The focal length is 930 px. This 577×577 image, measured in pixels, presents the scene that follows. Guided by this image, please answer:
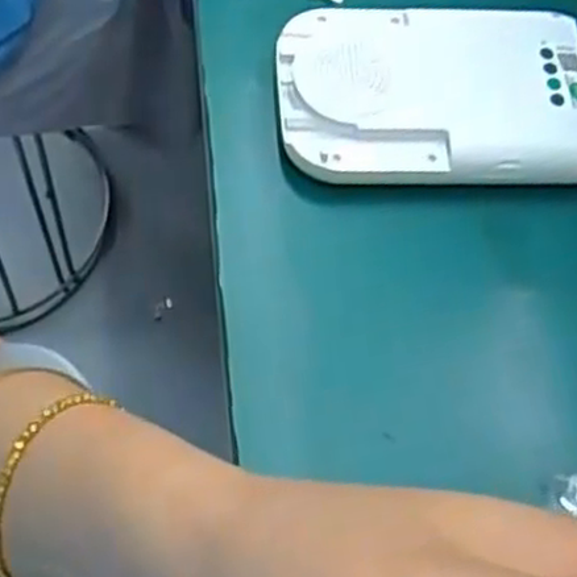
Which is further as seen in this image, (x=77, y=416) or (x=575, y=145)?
(x=575, y=145)

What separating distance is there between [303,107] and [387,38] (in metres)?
0.058

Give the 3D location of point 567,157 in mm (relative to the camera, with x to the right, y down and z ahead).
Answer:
(128, -60, 429)

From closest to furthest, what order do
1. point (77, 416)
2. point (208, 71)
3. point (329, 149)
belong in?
point (77, 416) < point (329, 149) < point (208, 71)

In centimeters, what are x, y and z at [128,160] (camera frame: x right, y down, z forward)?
(-20.8, -16.8, 121.4)

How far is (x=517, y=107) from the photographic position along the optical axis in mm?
434

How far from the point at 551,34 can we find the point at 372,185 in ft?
0.383

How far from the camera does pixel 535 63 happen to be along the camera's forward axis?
1.451 feet

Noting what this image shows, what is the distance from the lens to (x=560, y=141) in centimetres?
42.8

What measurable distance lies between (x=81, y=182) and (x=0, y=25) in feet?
2.161

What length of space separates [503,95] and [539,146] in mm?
30

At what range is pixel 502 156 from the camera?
0.425 meters

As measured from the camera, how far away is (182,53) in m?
0.878

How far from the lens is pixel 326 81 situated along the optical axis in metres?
0.435

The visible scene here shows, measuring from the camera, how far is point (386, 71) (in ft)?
1.444

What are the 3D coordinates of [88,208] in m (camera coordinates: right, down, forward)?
(-0.294, -0.118, 1.373)

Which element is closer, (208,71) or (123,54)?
(208,71)

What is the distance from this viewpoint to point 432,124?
1.409 ft

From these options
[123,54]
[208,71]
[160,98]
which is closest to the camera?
[208,71]

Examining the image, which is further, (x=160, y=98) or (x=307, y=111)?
(x=160, y=98)

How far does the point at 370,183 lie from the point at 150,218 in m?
0.851

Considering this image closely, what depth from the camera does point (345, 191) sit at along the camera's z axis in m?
0.440

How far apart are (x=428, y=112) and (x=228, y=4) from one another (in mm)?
127
